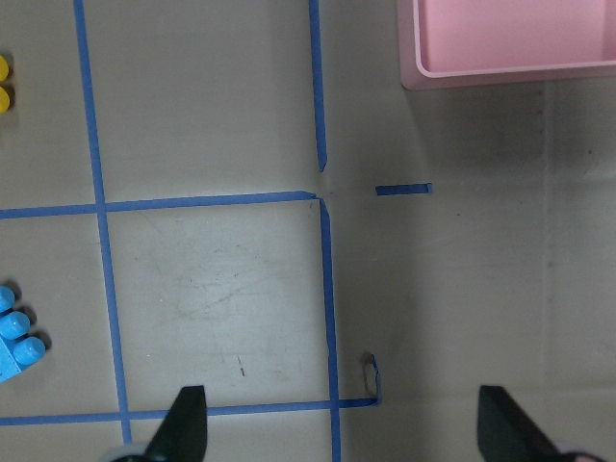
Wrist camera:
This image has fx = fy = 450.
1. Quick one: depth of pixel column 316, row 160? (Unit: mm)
474
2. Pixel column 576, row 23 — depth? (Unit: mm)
458
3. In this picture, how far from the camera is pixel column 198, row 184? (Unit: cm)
47.7
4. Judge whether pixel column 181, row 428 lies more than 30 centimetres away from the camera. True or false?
false
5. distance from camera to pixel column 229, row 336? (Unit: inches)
19.5
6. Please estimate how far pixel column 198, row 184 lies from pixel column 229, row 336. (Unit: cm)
17.1
